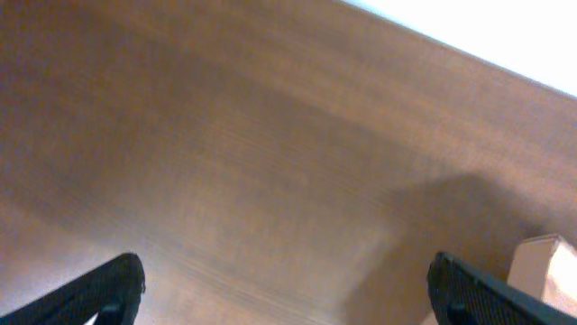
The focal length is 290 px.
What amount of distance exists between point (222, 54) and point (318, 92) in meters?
0.136

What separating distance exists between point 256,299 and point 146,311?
0.137 meters

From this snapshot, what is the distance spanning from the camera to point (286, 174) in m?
0.374

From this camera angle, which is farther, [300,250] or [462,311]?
[300,250]

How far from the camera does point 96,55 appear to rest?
382 mm

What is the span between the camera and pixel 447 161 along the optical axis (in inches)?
14.89

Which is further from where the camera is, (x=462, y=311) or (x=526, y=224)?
(x=526, y=224)

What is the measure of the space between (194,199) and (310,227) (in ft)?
0.495

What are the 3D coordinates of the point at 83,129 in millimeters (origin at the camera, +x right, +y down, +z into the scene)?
(-266, -44, 375)

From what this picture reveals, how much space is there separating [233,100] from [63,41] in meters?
0.240

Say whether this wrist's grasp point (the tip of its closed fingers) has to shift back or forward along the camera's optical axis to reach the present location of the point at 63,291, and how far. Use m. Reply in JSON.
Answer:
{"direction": "back", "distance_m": 0.028}

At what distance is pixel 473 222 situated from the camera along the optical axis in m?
0.373

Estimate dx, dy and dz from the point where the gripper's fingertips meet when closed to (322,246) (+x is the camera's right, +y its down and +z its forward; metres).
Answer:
(0.042, 0.070, 0.272)

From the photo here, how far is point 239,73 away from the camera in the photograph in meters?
0.383

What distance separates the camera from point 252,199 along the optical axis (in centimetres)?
37.1

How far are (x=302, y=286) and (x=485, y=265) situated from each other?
0.234 meters

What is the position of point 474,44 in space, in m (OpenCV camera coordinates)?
(0.247, -0.158, 0.387)

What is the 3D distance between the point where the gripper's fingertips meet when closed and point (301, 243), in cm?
28.1

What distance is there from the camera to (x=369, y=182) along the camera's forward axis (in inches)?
14.75

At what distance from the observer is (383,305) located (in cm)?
36.3

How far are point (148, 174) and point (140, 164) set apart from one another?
17 mm

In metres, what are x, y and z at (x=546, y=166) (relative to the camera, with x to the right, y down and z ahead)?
(0.337, 0.004, 0.379)

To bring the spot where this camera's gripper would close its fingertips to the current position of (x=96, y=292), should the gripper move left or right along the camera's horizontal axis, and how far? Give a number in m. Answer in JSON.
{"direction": "left", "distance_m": 0.047}

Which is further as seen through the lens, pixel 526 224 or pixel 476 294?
pixel 526 224

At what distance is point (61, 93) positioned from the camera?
0.378m
